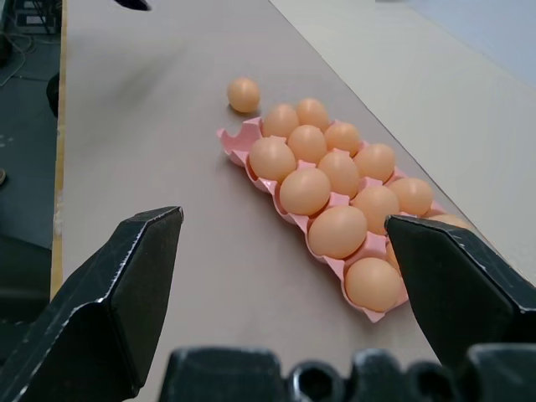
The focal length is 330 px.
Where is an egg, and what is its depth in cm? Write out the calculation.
Position in the image: (337, 232)
Opposite edges: (308, 232), (366, 232)
Apparent size = 366 - 308 = 58 px
Actual size ≈ 4.4 cm
Depth = focal length · actual size / apparent size = 330 · 4.4 / 58 = 25.0 cm
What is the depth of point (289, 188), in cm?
27.0
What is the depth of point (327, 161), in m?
0.30
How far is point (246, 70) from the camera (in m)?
0.48
